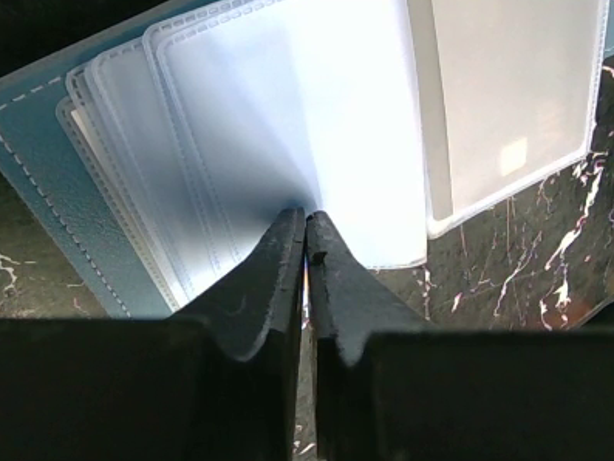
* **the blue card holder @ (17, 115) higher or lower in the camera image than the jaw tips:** higher
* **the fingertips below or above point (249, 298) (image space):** above
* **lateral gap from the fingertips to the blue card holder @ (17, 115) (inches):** left 1.8
